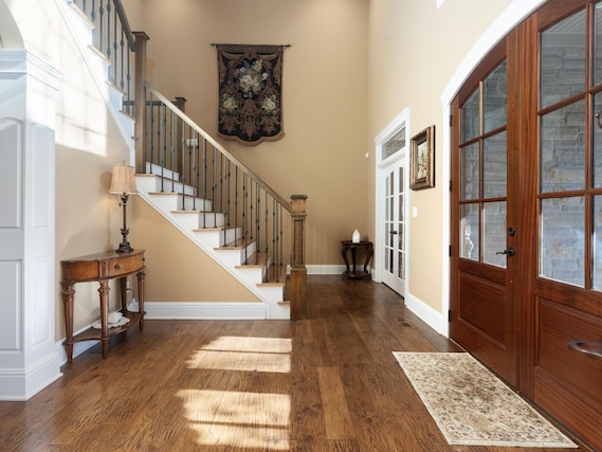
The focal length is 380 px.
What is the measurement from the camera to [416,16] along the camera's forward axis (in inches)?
172

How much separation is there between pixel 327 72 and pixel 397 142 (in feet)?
7.65

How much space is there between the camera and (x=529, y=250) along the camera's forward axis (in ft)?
7.52

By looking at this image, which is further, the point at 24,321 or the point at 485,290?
the point at 485,290

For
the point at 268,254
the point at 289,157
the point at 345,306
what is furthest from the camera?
the point at 289,157

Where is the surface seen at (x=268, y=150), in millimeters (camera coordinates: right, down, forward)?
(-590, -1349, 6831)

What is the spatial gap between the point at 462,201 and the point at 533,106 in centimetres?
106

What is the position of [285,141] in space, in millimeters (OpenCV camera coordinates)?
(-287, -1526, 6855)

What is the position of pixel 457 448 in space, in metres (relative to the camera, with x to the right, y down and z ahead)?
(0.75, 1.06, 1.82)

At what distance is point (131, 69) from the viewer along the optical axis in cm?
628

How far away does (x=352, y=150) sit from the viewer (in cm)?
692

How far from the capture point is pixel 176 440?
188 centimetres

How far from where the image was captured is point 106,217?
3.53 metres

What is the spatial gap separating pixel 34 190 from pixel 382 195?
484 cm

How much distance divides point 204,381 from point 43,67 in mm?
2308

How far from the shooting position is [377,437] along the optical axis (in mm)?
1909

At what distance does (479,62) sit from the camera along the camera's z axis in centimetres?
290

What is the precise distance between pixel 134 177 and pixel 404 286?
137 inches

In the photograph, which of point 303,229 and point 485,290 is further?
point 303,229

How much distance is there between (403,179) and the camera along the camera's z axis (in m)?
5.16

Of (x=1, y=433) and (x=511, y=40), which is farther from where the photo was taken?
(x=511, y=40)

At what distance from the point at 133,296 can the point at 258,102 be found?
4100mm

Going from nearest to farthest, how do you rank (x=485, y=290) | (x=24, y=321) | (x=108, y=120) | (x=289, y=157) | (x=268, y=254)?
1. (x=24, y=321)
2. (x=485, y=290)
3. (x=108, y=120)
4. (x=268, y=254)
5. (x=289, y=157)
